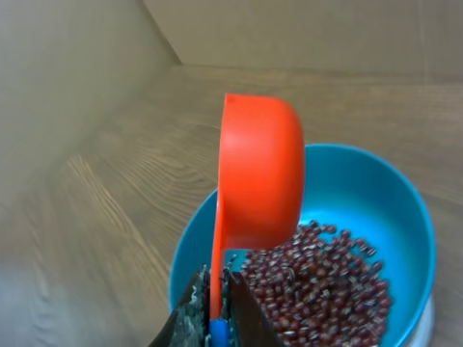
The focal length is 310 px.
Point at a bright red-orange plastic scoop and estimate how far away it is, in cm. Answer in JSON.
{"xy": [260, 144], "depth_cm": 10.0}
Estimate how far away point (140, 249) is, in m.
0.433
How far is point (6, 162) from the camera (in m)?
0.800
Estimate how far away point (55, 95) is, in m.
0.810
